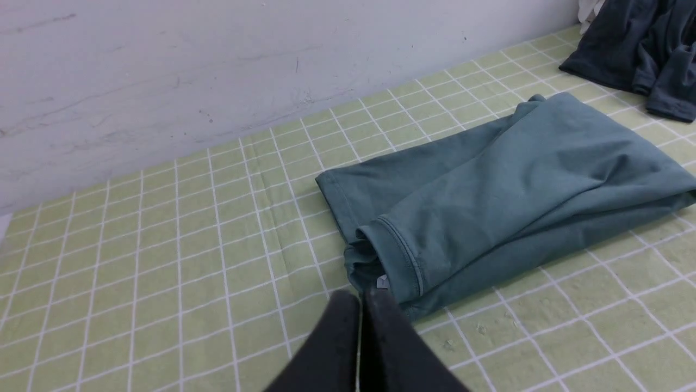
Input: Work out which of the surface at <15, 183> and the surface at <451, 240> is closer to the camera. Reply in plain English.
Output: The surface at <451, 240>, it seems.
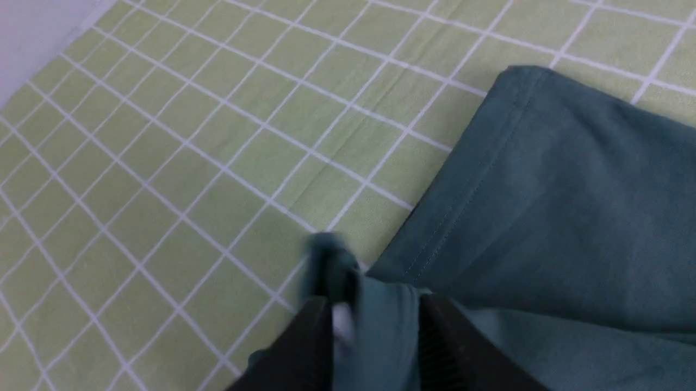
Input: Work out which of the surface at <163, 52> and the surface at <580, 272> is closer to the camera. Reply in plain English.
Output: The surface at <580, 272>, it seems.
